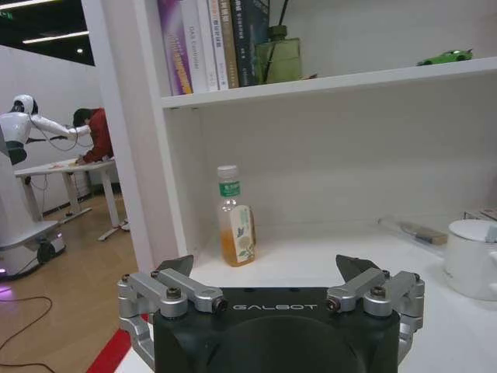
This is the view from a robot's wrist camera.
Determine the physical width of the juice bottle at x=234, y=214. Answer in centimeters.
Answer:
6.9cm
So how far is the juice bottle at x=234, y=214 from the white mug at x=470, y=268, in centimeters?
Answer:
39.1cm
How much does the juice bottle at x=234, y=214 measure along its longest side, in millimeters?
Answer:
205mm
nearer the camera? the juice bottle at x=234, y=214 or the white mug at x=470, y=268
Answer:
the white mug
